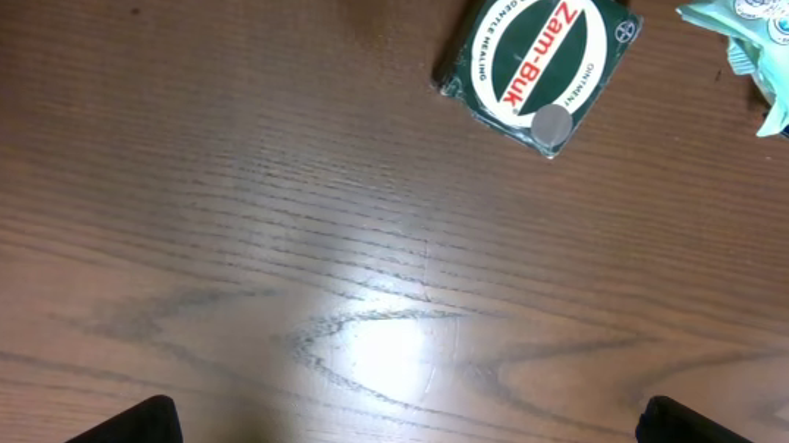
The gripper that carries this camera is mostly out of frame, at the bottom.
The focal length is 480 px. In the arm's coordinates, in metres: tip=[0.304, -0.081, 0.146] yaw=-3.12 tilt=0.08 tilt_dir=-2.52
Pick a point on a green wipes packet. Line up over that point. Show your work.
Green wipes packet: pixel (546, 40)
Going straight down, the gripper lands at: (384, 198)
Gap right in the picture ≈ 0.061 m
Gap up in the picture ≈ 0.072 m
Picture right, in the arm's axes = (cos(yaw), sin(yaw)) = (cos(-3.12), sin(-3.12)) = (-1.000, -0.022)
Picture up, in the arm's axes = (-sin(yaw), cos(yaw)) = (0.022, -1.000)
Move = gap right × picture right + gap up × picture up = 0.061 × (-1.000, -0.022) + 0.072 × (0.022, -1.000) = (-0.059, -0.073) m
Goal = tip + move = (0.304, -0.081) + (-0.059, -0.073) = (0.245, -0.154) m
Distance to move = √((-0.059)² + (-0.073)²) = 0.094 m
Lined up before moving (within 0.02 m)? 0.094 ≥ 0.02, so no
